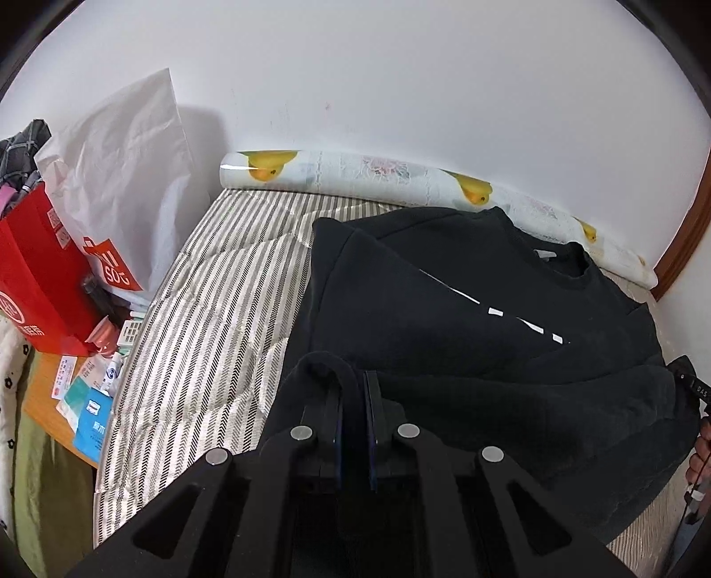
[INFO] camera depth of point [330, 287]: 17.5cm
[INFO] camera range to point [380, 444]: 7.2cm
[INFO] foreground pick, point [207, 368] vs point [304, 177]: point [207, 368]
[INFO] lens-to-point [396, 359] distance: 15.7cm
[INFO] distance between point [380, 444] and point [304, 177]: 27.9cm
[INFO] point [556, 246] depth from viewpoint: 28.8cm
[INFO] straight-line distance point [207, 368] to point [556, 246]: 41.1cm
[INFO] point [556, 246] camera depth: 28.8cm
